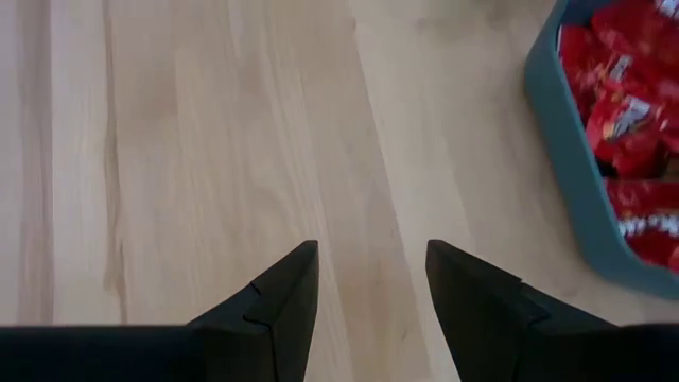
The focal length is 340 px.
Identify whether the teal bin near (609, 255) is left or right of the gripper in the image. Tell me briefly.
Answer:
Pretty sure it's right.
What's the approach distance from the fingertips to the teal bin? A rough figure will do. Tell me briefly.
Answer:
Around 0.07 m forward.
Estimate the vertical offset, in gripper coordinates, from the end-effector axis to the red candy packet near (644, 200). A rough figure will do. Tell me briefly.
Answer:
Move 0.02 m down.
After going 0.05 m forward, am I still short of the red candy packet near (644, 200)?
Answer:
Yes.
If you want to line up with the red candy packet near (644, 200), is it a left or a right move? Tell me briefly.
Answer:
Right for the red candy packet near (644, 200).
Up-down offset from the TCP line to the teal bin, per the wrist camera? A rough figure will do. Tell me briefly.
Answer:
Moving 0.04 m down aligns it.
